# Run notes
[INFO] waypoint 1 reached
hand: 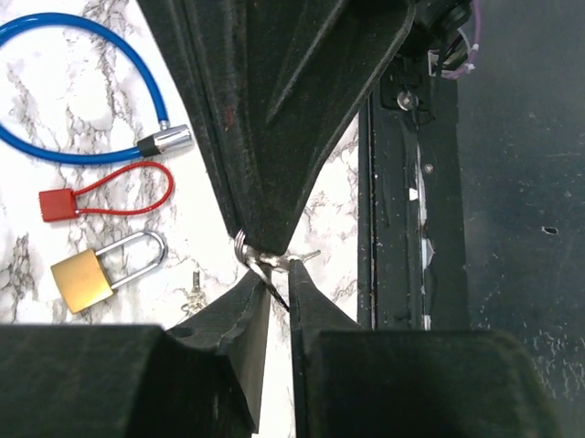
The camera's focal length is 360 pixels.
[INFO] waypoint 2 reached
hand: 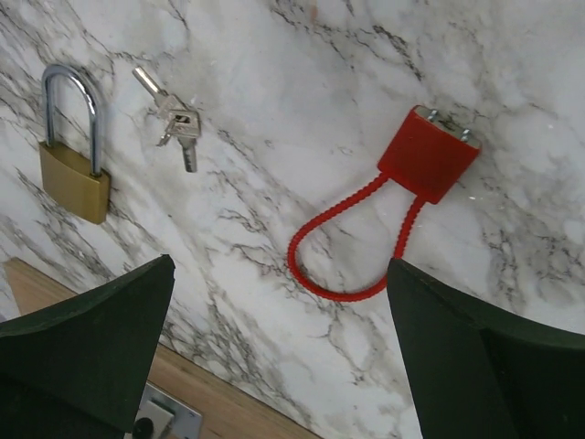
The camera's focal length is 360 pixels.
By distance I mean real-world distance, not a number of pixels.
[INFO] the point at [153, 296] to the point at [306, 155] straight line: 0.108 metres
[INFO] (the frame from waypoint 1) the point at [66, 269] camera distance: 0.373 metres
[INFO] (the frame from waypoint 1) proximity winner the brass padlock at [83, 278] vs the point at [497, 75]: The brass padlock at [83, 278]
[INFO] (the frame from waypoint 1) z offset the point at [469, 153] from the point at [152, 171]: 0.074 metres
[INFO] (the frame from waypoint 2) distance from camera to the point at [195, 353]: 0.359 metres
